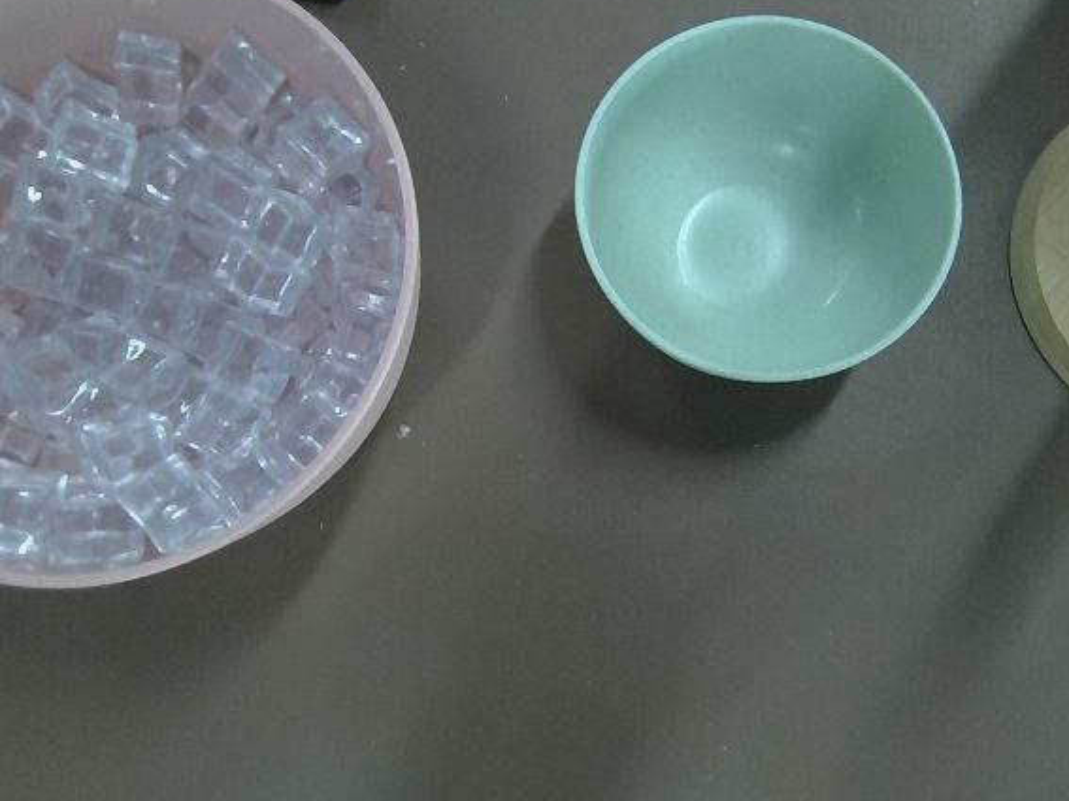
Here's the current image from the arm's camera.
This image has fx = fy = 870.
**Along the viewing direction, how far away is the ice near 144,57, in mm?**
That's 305 mm.

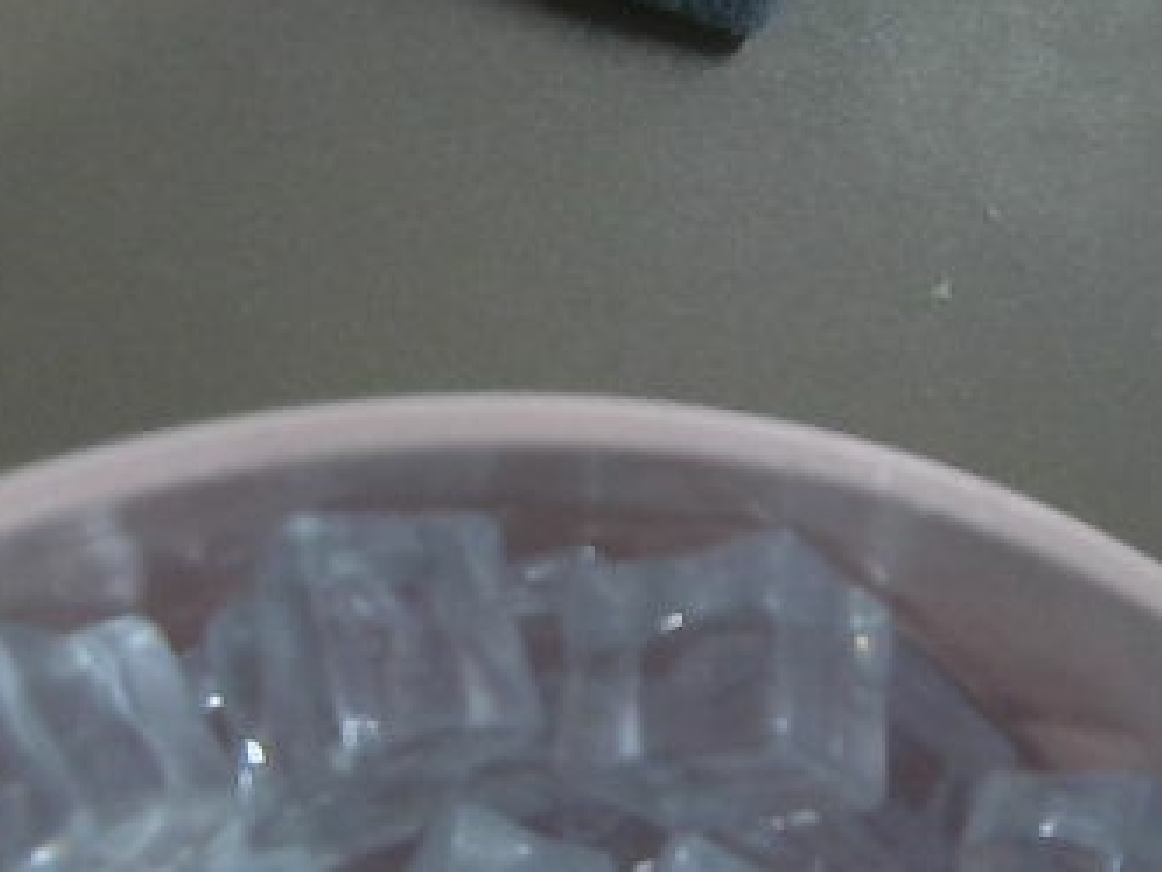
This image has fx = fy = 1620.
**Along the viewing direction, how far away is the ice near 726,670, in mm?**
That's 164 mm.

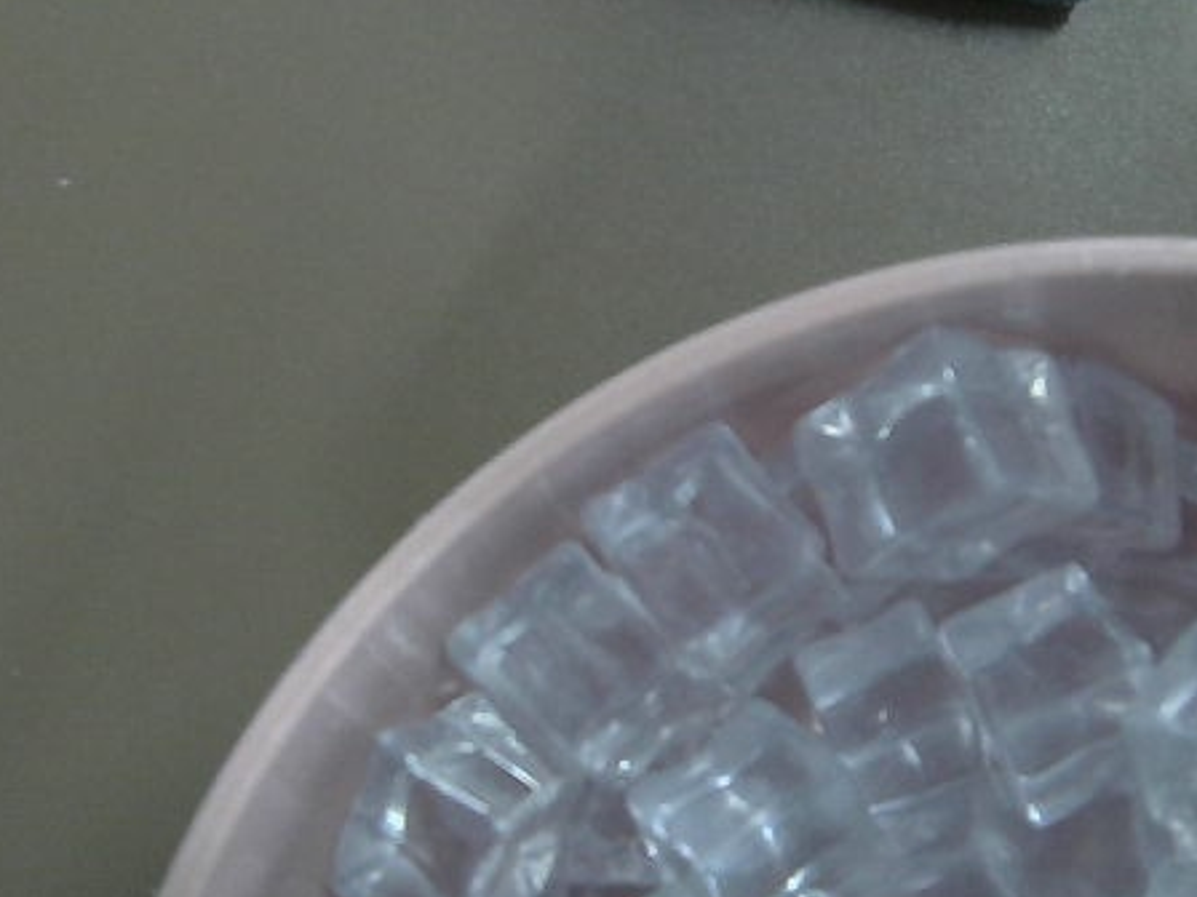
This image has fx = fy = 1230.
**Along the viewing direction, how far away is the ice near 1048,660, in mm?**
That's 165 mm.

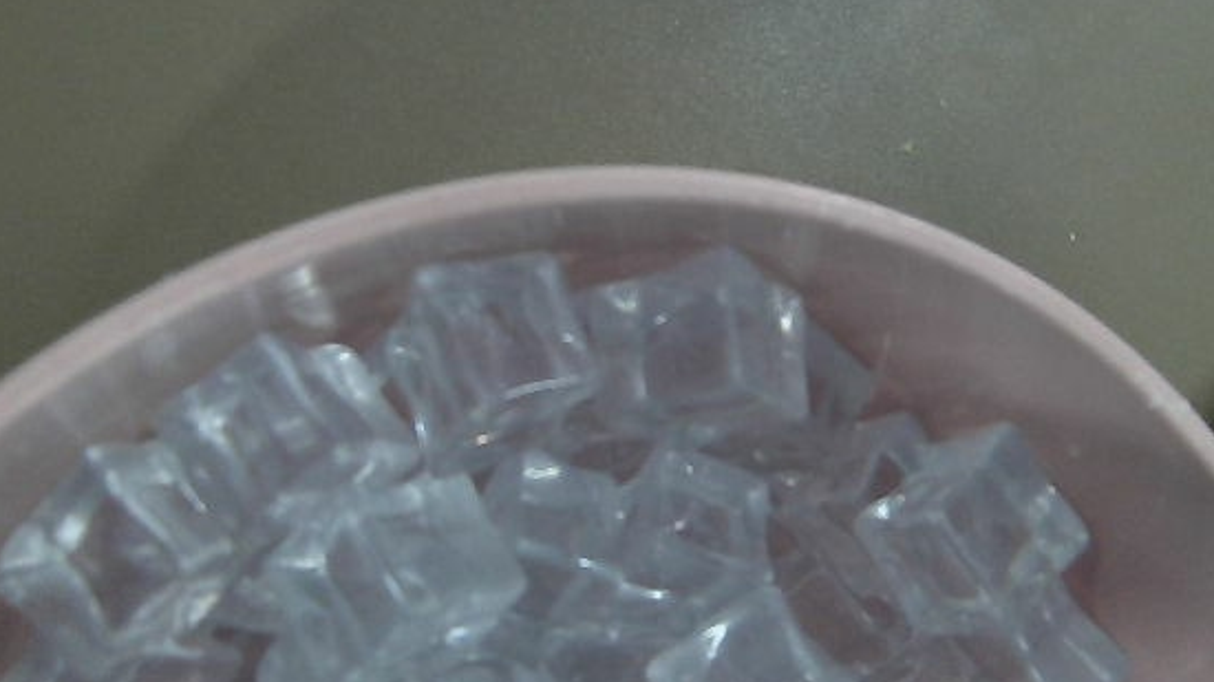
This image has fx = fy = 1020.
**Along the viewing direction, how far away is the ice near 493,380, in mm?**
That's 160 mm.

